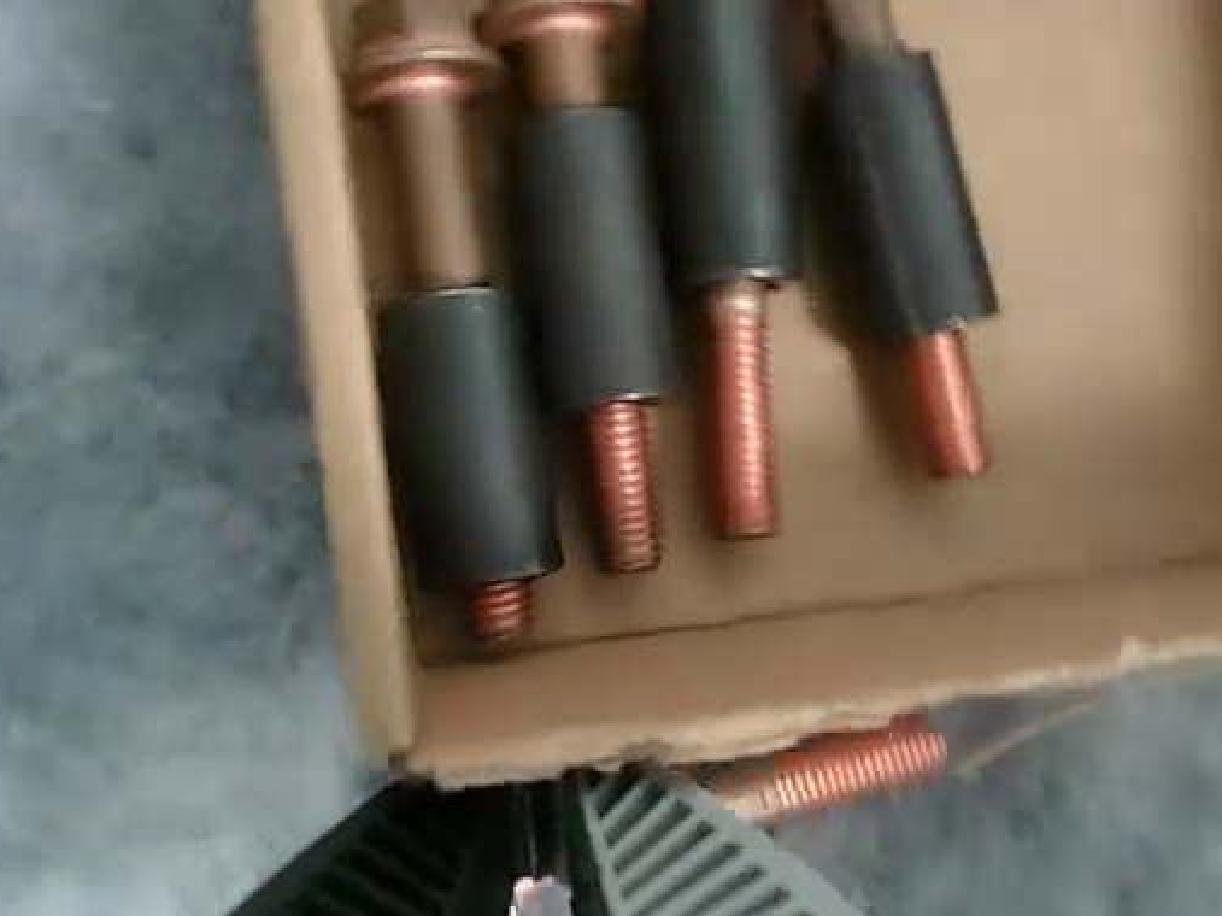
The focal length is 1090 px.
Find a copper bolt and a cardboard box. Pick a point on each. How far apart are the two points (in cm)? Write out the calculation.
Copper bolt: at (743, 492), depth ≈ 15.1 cm
Cardboard box: at (1155, 145), depth ≈ 17.4 cm
Offset in the image plane ≈ 9.0 cm
Depth offset = 17.4 − 15.1 = 2.3 cm
Straight-line distance = √(offset in the image plane² + depth offset²) = √(9.0² + 2.3²) = 9.3 cm
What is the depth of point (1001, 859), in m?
0.17
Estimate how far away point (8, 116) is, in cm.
13.9
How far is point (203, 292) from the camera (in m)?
0.14
